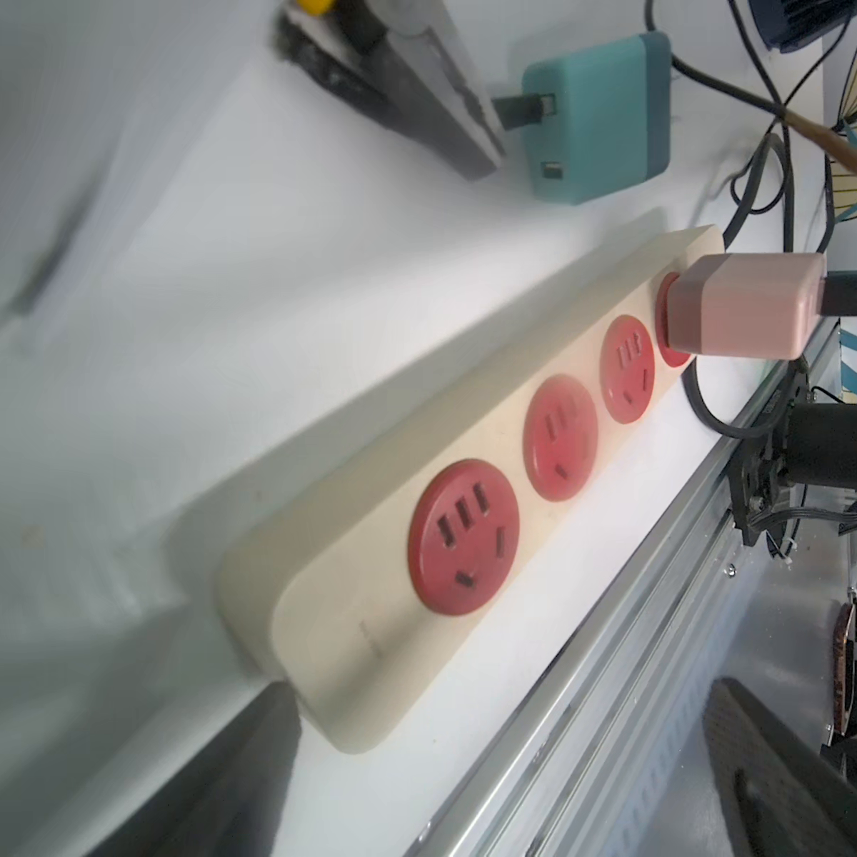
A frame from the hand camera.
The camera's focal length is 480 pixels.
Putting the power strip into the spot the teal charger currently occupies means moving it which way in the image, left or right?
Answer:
right
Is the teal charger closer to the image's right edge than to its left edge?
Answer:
yes
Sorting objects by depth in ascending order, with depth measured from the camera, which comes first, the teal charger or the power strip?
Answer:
the power strip
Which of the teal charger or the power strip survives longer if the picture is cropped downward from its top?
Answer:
the power strip
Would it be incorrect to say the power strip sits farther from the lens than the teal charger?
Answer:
yes
